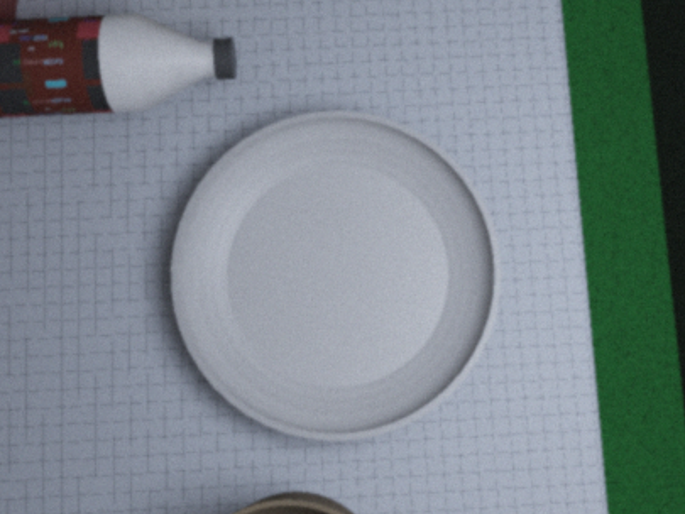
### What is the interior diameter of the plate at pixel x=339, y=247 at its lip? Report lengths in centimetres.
22.3

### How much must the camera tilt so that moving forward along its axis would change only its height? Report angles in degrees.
6

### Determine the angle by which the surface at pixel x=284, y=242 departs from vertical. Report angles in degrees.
90

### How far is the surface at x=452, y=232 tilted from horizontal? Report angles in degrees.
21

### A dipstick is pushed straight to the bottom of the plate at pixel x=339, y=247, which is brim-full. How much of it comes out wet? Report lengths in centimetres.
2.5

